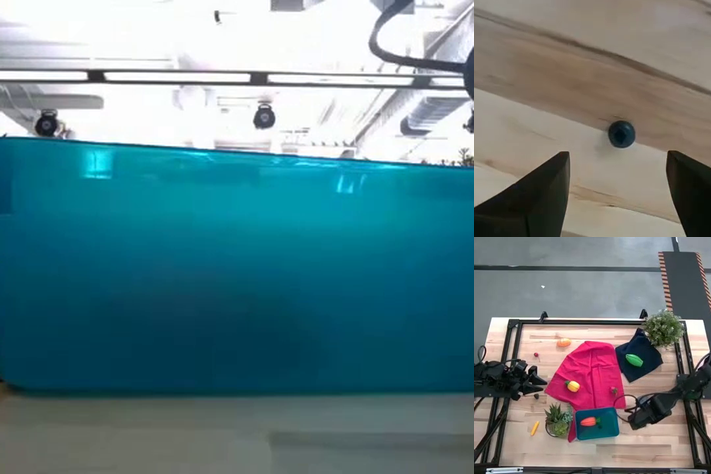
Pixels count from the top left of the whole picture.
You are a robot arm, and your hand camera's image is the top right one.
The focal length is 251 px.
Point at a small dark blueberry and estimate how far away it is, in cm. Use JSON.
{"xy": [621, 133], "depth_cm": 14.2}
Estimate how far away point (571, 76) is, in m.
0.134
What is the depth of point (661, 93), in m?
0.139
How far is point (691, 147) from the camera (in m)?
0.156
